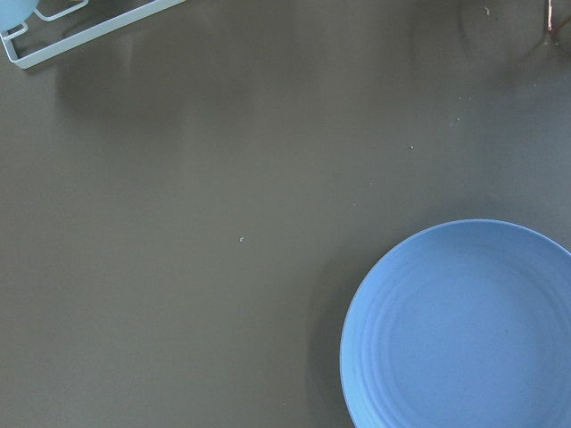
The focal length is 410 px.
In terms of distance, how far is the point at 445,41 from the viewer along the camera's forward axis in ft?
1.24

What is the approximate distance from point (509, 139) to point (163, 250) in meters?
0.32

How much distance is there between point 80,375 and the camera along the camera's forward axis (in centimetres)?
35.7

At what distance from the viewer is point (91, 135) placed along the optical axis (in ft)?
1.23

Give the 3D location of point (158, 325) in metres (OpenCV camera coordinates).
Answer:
(-0.110, 0.095, 0.359)

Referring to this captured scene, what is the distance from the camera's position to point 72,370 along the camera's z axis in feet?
1.17

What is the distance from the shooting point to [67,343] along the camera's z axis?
0.36m

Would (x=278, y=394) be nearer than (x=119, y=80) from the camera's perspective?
Yes

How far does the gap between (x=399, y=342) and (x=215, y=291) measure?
164 millimetres

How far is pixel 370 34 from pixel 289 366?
305 mm

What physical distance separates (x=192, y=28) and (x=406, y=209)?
25.5 cm

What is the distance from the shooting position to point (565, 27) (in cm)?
37.8

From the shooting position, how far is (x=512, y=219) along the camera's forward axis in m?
0.37

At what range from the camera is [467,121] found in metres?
0.37

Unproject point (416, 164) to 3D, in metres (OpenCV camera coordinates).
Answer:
(0.116, -0.046, 0.370)

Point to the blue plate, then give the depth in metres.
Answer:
(464,331), 0.355 metres

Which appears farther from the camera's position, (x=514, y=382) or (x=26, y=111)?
(x=26, y=111)
